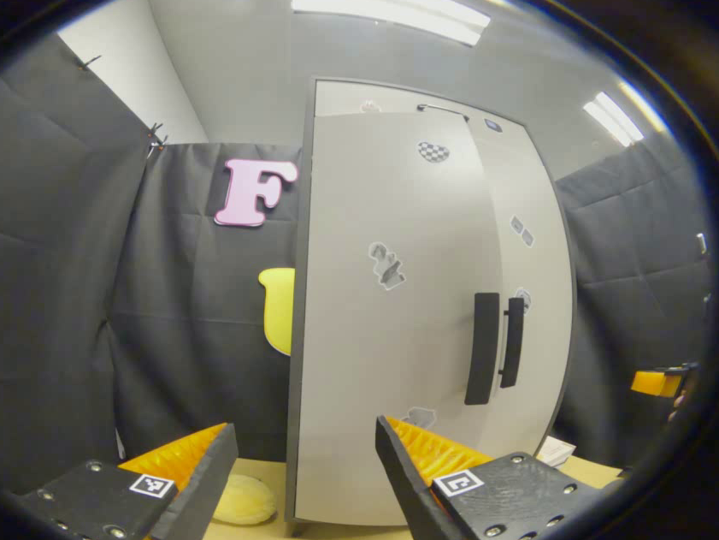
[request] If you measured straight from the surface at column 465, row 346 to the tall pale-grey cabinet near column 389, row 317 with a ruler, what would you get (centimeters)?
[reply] 11.0 centimeters
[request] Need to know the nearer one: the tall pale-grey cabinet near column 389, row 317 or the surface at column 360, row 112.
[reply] The tall pale-grey cabinet near column 389, row 317
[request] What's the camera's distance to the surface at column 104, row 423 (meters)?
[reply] 0.421 meters
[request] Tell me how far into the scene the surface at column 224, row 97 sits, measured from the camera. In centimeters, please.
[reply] 183.8 centimeters
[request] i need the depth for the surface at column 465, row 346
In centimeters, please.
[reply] 32.0 centimeters
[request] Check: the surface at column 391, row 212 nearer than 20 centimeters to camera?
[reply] No
